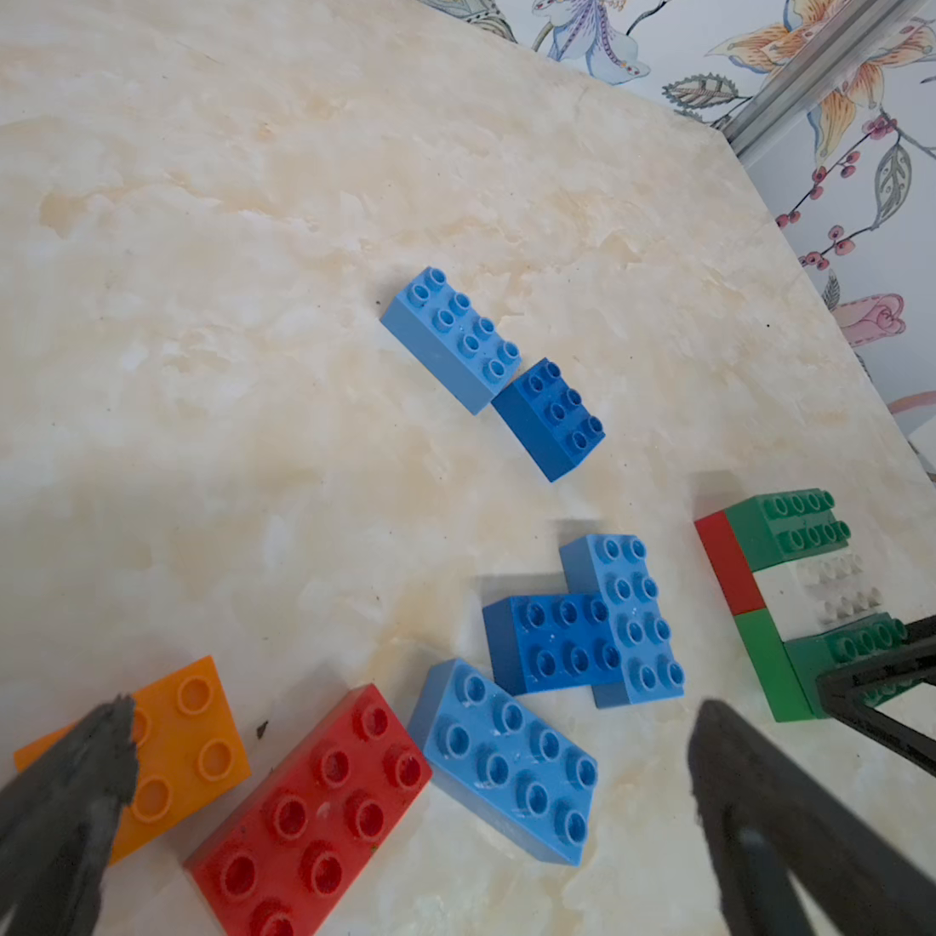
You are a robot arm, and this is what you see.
<question>If the hand sits mid-frame, which side of it, left or right, has more room to spare because of the orange brick at (185,753)?</question>
<answer>right</answer>
<question>If I exchange the positions of the red brick at (313,807) and the light blue brick at (507,763), which way does the red brick at (313,807) travel in this photo, right or left?</question>
<answer>right</answer>
<question>If the frame were rotated by two half-turns, where would the red brick at (313,807) sit relative to the light blue brick at (507,763), right or left?</question>
<answer>left</answer>
<question>To close the horizontal gap between the orange brick at (185,753) and the gripper by moving only the gripper, should it be shifted left or right?</question>
<answer>left</answer>
